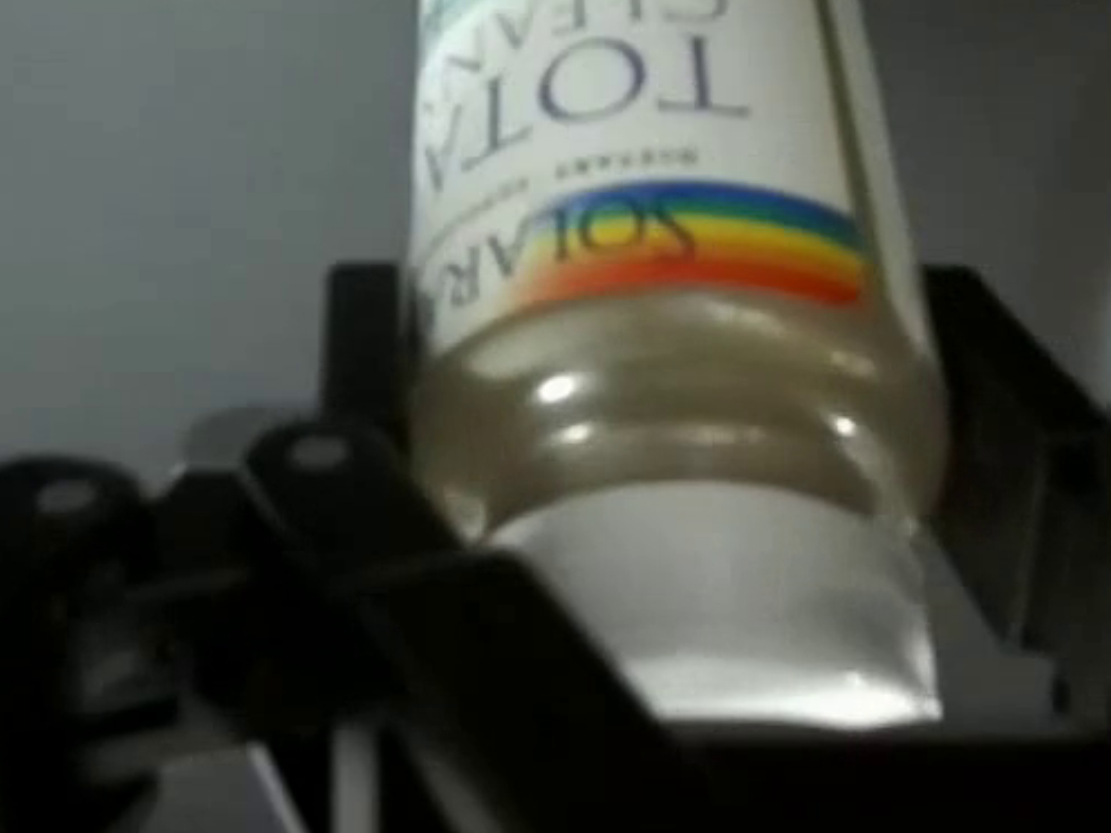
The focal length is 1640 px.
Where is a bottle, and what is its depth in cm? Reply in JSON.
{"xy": [677, 390], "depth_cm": 13.6}
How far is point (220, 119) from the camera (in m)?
0.325
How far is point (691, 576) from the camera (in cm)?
12.8
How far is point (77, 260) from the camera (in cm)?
34.9
